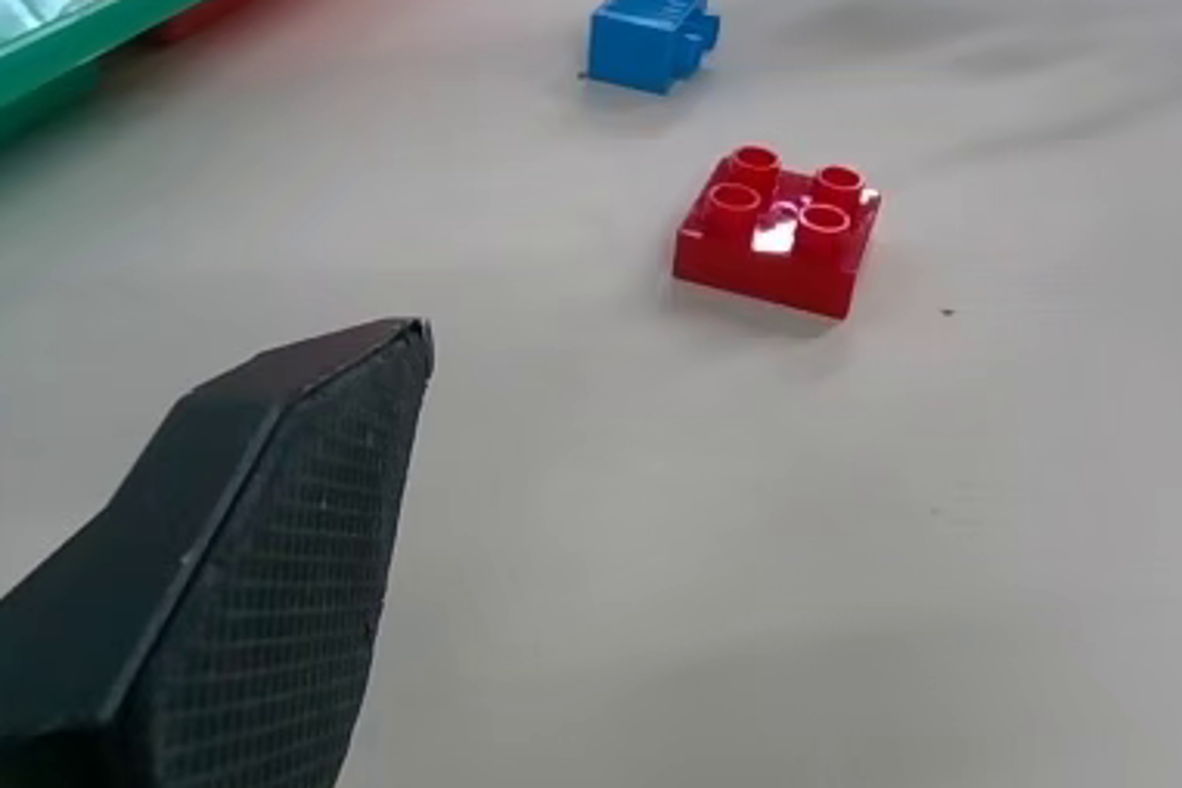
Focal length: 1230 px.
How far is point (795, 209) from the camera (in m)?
0.226
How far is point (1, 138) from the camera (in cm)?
22.2
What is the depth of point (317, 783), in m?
0.077
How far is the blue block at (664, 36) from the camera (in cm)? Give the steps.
True size ≈ 2.9 cm
Edges: (594, 21), (712, 47)
Size in pixels = √((712 − 594)² + (47 − 21)²) = 121 px
Distance = focal length × true size ÷ size in pixels = 1230 × 2.9 ÷ 121 = 29.5 cm
